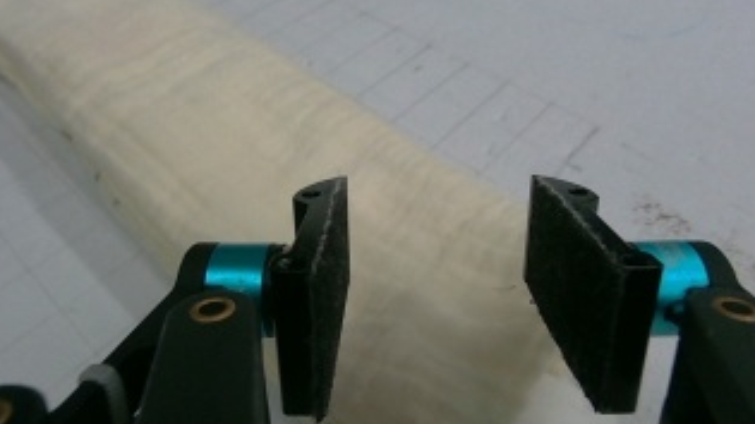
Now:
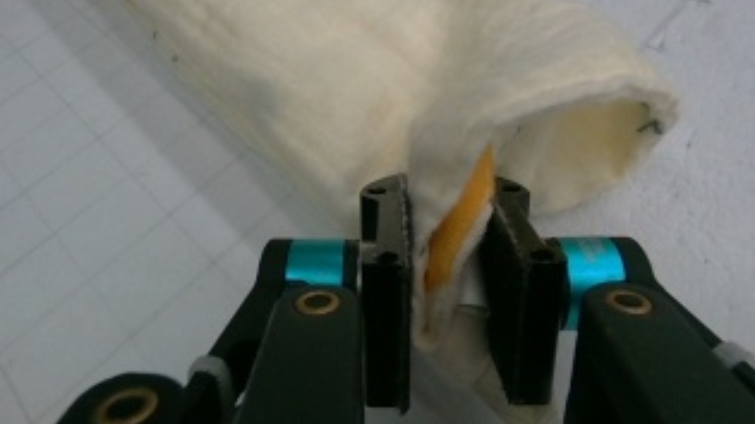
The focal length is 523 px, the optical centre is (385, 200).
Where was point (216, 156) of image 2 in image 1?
[148, 294]
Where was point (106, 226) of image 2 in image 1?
[31, 363]
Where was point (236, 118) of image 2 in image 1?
[169, 258]
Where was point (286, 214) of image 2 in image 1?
hidden
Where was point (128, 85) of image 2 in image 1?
[65, 215]
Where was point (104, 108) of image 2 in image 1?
[38, 239]
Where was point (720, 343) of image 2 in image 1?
on the gripper
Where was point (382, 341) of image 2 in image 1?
on the gripper
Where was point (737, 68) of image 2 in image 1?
hidden
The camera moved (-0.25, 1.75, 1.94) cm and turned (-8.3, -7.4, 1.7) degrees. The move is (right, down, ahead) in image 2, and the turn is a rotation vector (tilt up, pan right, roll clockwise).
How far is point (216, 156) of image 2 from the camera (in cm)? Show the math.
In image 1: (148, 294)
Lens distortion: small
Corrected for the turn = (148, 294) rotated by (8.3, 7.4, -1.7) degrees = (230, 220)
Shift in y = 220 - 156 = 64 px
Pixels from centre = 220 - 200 = 20 px
Depth = (focal length · move down - pixels from centre · move ahead) / shift = (523 · 1.75 - 20 · 1.94) / 64 = (915.25 - 38.8) / 64 = 876.45 / 64 = 13.7 cm
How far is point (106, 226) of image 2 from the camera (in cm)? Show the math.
In image 1: (31, 363)
Lens distortion: small
Corrected for the turn = (31, 363) rotated by (8.3, 7.4, -1.7) degrees = (135, 283)
Shift in y = 283 - 226 = 57 px
Pixels from centre = 283 - 200 = 83 px
Depth = (focal length · move down - pixels from centre · move ahead) / shift = (523 · 1.75 - 83 · 1.94) / 57 = (915.25 - 161.02) / 57 = 754.23 / 57 = 13.2 cm
